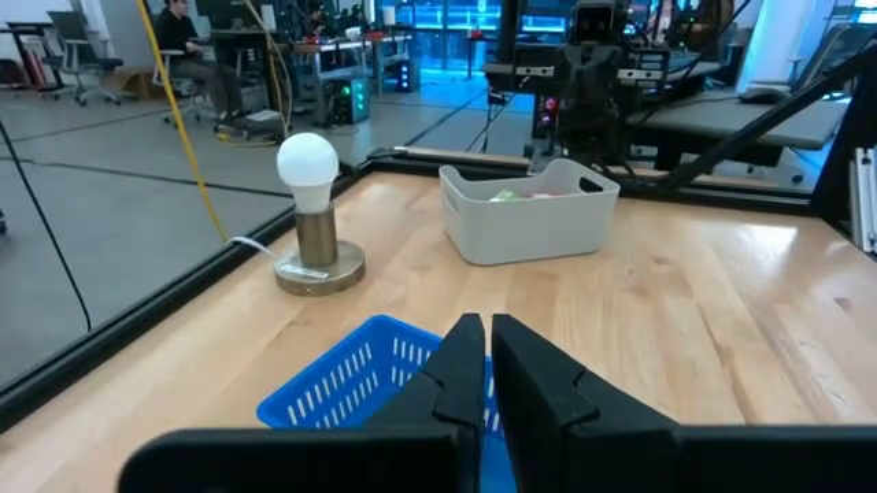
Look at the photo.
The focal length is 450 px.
Does the white bulb fall inside the right half of the frame?
=> No
Would a gripper starting at the left edge of the image have more or less risk of hitting the white bulb than one at the right edge?
=> More
